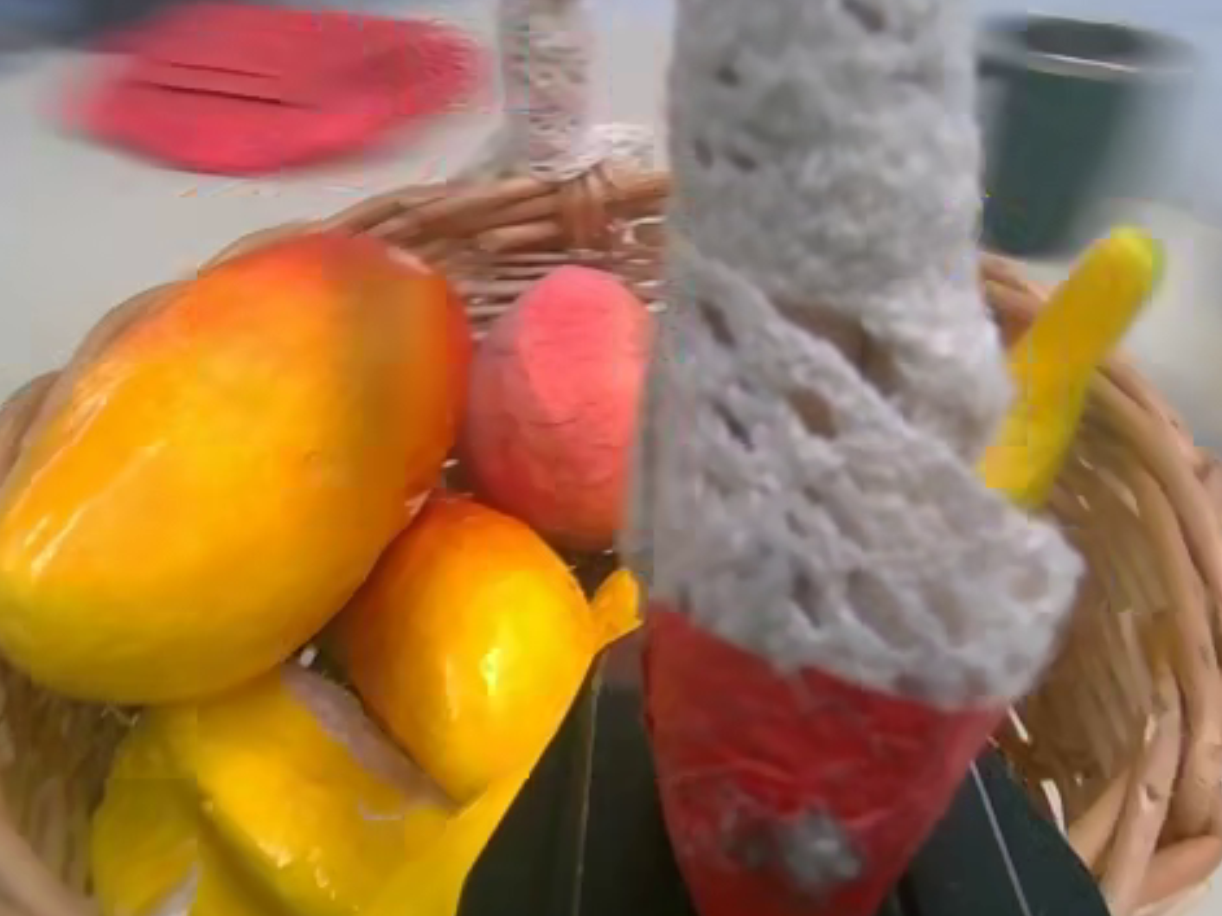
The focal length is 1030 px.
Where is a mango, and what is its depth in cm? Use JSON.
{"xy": [216, 494], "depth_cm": 14.9}
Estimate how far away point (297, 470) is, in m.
0.158
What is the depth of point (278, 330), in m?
0.164
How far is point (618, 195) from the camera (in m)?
0.240
